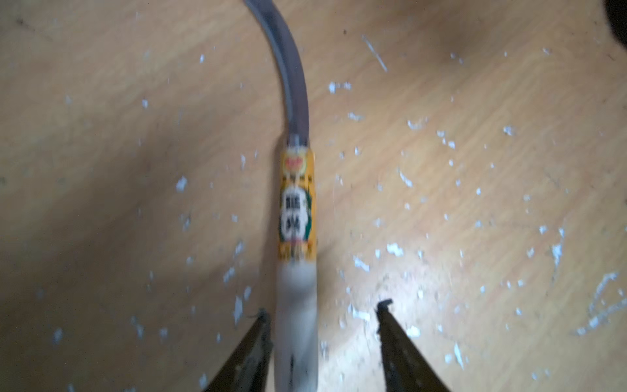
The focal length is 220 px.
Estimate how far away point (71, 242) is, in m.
0.130
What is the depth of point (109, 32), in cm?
14.6
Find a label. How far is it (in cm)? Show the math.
Location: (297, 219)
Opposite edges: (297, 147), (297, 260)
Apparent size = 260 - 147 = 113 px
Real size ≈ 6.1 cm
Distance = focal length · real size / apparent size = 220 · 6.1 / 113 = 11.9 cm
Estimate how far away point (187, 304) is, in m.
0.131
